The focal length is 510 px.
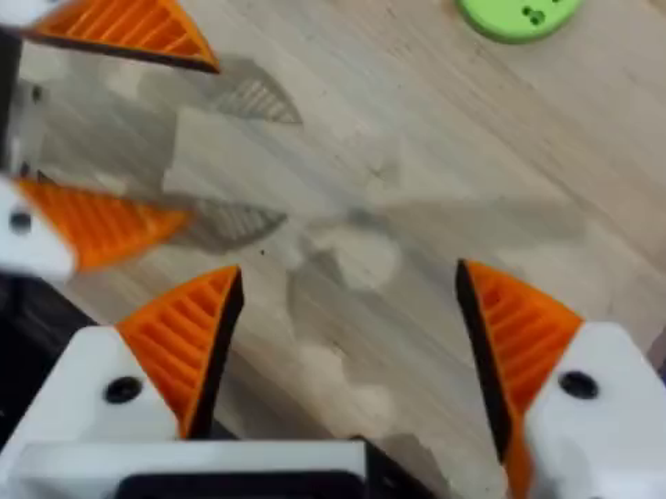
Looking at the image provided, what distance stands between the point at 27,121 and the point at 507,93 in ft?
0.999

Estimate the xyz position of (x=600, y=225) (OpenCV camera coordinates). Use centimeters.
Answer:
(19.7, -1.8, 37.3)

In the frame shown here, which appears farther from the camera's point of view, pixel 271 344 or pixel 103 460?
pixel 271 344

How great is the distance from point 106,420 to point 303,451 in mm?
53

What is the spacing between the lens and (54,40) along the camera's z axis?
22.2cm

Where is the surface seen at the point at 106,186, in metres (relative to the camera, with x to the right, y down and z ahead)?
(-0.180, -0.050, 0.404)

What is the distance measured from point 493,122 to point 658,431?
30.4cm

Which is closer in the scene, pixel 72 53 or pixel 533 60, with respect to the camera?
pixel 533 60

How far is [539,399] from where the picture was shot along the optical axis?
111mm

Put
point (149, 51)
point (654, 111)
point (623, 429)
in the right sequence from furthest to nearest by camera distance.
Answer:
point (654, 111), point (149, 51), point (623, 429)

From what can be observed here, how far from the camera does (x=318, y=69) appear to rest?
0.376 meters

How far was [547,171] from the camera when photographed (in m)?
0.371

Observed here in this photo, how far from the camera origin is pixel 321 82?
0.377m

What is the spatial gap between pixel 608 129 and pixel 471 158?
99 mm

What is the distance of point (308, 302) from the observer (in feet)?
1.316

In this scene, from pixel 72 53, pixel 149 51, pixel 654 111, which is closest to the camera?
pixel 149 51

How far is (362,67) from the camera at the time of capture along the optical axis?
14.69 inches

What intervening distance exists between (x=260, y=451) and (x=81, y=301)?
1.183 feet

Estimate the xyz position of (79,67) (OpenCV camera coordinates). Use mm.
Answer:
(-197, -142, 393)

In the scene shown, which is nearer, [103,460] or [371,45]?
[103,460]

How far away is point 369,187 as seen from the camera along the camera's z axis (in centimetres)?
38.5

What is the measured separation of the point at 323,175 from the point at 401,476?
0.246 metres

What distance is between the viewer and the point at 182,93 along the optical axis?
1.274 ft
